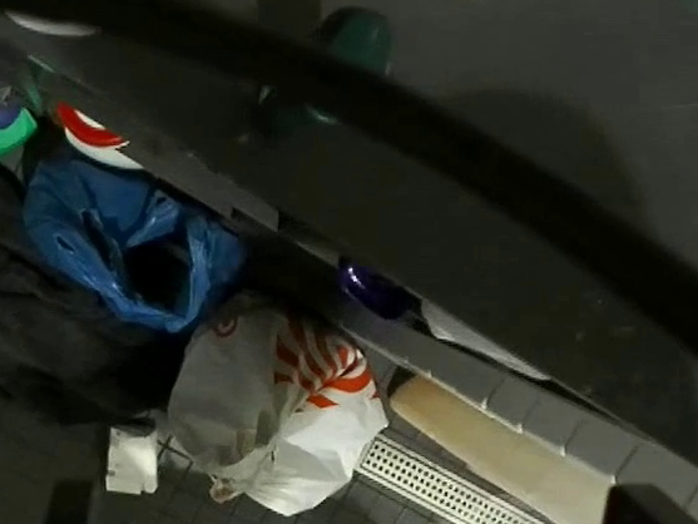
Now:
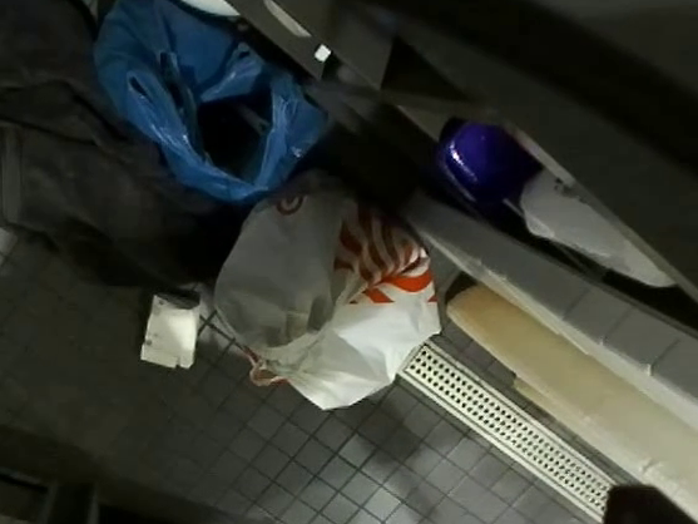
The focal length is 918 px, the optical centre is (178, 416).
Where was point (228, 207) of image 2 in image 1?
[168, 337]
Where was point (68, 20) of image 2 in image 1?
out of view
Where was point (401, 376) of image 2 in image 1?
[359, 472]
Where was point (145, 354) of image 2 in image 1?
[110, 484]
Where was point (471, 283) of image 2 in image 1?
[409, 376]
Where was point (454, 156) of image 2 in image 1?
[353, 278]
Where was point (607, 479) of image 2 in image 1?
out of view
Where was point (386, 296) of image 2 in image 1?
[329, 400]
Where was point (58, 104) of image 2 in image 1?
out of view
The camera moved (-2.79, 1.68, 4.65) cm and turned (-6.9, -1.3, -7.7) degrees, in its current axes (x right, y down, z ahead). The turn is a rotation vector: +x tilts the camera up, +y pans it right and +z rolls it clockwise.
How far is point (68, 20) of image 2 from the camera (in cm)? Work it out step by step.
In image 1: out of view, so can't triangulate
Estimated depth ≈ 128.9 cm
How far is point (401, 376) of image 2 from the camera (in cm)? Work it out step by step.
In image 1: (359, 472)
Lens distortion: small
Corrected for the turn = (359, 472) rotated by (6.9, 1.3, 7.7) degrees = (379, 387)
Parallax in x = 379 - 401 = -22 px
Pixels from centre = 379 - 178 = 201 px
Depth = (focal length * move right - pixels from centre * move ahead) / parallax = (918 * (-2.79) - 201 * 4.65) / (-22) = (-2561.22 - 934.65) / (-22) = -3495.87 / (-22) = 158.9 cm
